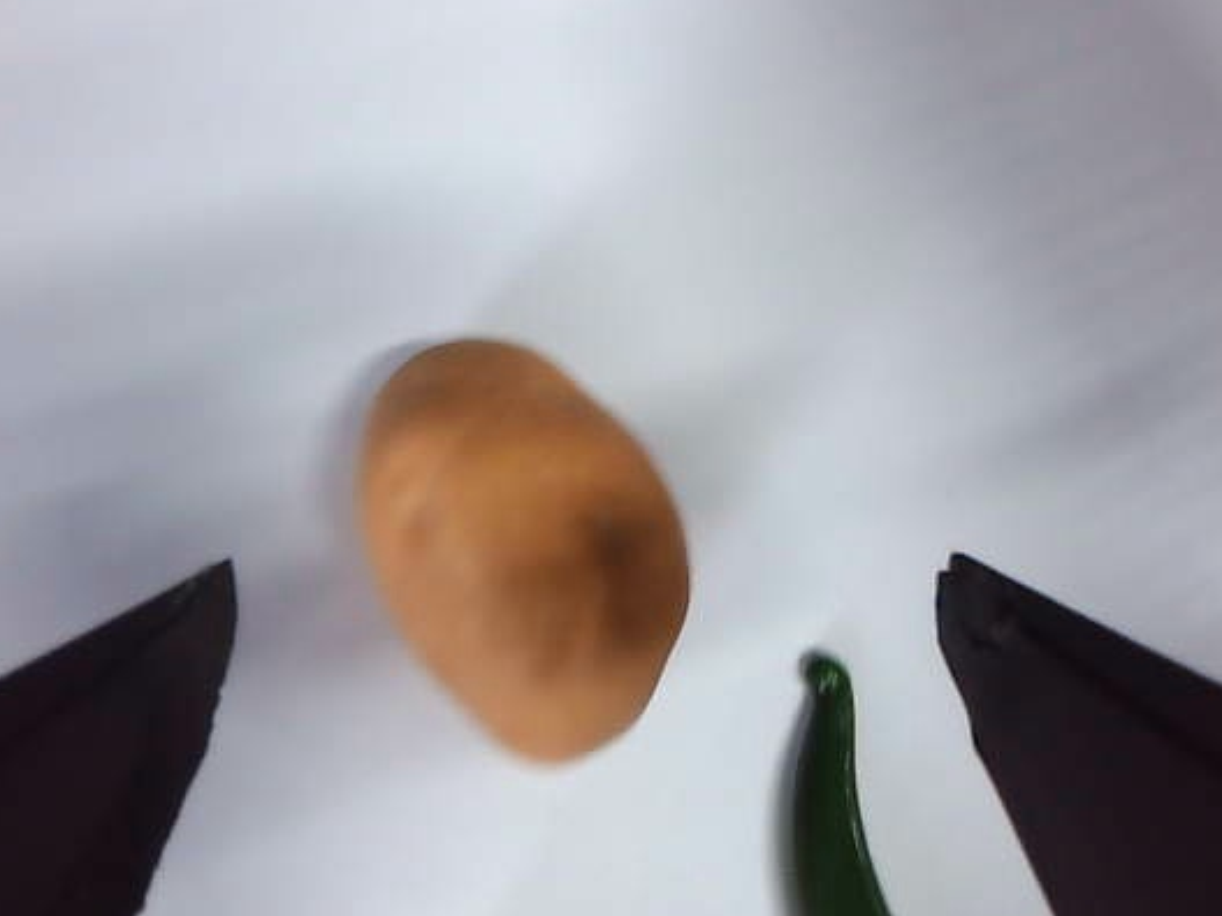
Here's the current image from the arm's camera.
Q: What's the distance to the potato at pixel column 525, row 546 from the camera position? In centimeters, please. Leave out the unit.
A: 20.3
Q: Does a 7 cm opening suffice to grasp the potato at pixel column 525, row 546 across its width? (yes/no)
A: No
